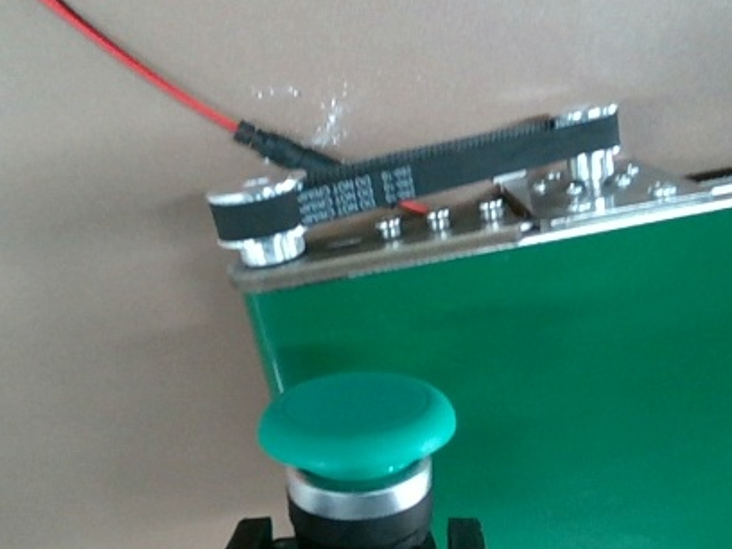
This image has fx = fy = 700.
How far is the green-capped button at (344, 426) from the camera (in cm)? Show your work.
True span ≈ 3.7 cm
Edges: (261, 426), (454, 426)
Apparent span = 454 - 261 = 193 px
Distance = focal length × true span / apparent span = 700 × 3.7 / 193 = 13.4 cm
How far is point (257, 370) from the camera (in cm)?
27.2
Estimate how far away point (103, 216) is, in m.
0.247
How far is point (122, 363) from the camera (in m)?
0.267
